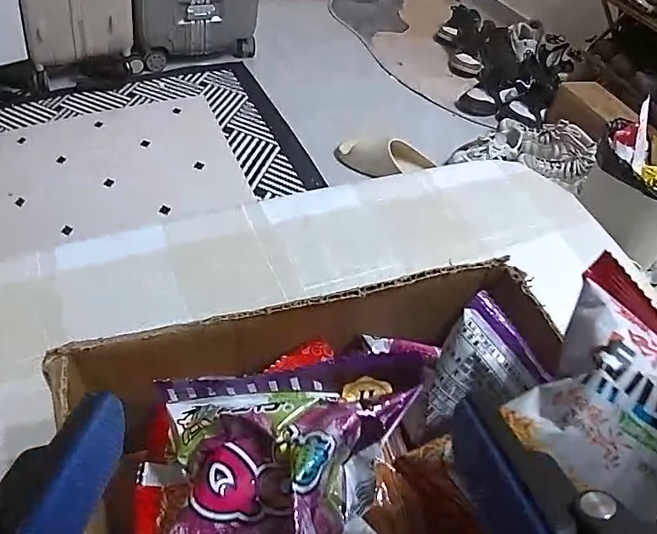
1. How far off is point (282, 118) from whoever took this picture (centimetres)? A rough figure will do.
145
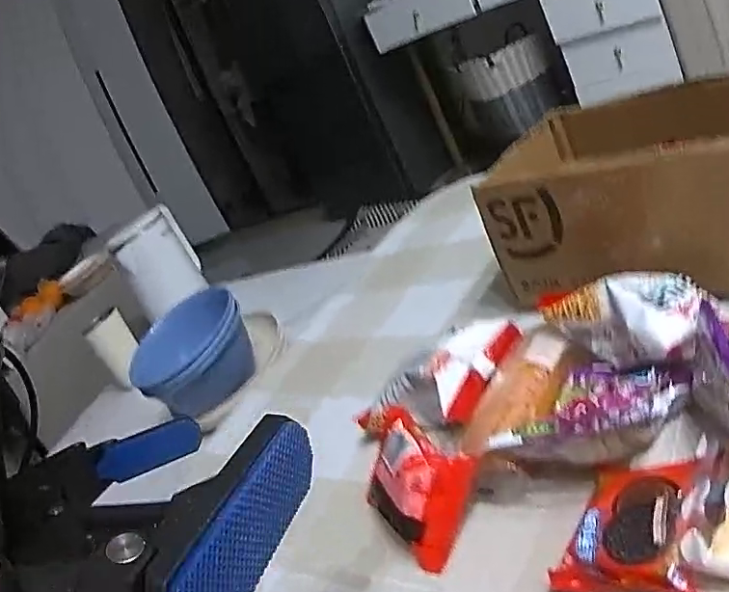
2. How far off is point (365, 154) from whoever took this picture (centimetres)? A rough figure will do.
230
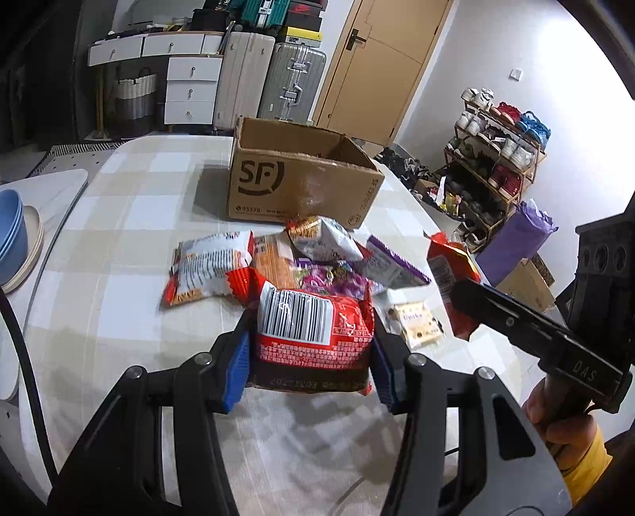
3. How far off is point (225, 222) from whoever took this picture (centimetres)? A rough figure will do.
34
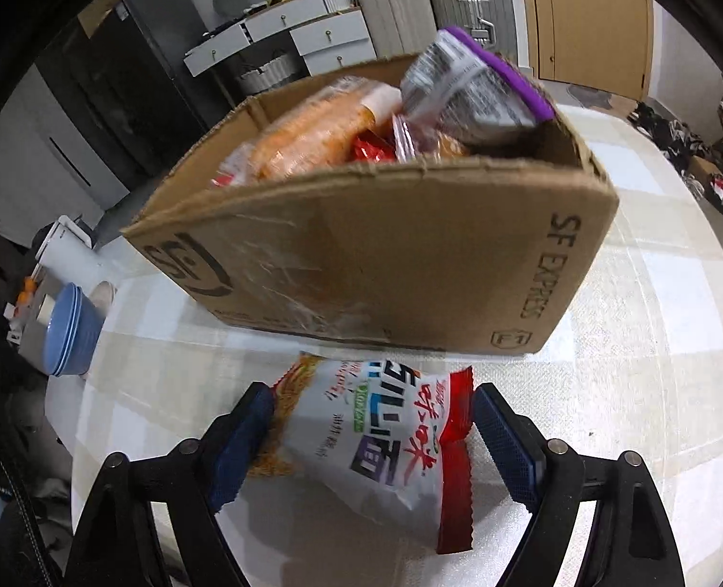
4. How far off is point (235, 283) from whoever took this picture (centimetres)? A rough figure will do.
13
